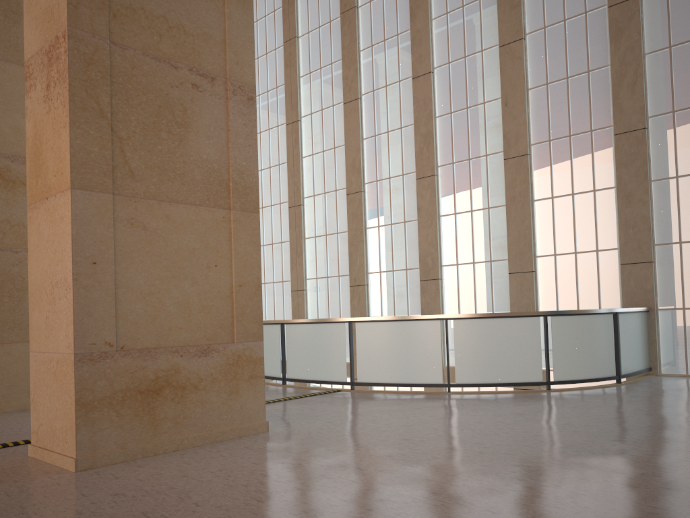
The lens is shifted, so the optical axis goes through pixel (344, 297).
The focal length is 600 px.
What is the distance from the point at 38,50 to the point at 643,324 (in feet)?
47.0

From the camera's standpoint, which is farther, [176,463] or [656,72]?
[656,72]

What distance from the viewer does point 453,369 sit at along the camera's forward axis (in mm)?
19602

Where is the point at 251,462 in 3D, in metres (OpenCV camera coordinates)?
(-1.18, 2.07, 7.54)

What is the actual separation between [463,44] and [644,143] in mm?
6968

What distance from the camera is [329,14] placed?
23.5m

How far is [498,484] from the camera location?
20.3 feet

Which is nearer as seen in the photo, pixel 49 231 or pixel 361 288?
pixel 49 231

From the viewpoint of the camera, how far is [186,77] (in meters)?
8.82

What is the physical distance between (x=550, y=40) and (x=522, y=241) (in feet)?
19.3

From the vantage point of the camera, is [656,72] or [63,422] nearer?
[63,422]

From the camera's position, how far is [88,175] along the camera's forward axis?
7.65 metres

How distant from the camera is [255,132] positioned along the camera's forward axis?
9692 millimetres

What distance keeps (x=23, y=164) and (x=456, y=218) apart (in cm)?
1255

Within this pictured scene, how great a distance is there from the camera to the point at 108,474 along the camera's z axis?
718 centimetres

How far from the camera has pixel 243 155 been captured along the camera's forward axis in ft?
31.2

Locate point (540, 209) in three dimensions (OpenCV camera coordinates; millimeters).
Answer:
(5782, -2627, 17675)

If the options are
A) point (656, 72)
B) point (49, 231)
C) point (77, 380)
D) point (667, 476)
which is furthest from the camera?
point (656, 72)

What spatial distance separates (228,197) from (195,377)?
111 inches

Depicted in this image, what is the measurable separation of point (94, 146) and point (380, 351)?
26.9 feet

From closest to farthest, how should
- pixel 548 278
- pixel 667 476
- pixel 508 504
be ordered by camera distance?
pixel 508 504 → pixel 667 476 → pixel 548 278

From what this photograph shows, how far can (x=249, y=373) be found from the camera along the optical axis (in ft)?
30.8

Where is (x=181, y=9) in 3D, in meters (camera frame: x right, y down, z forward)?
(-2.42, -4.27, 8.81)
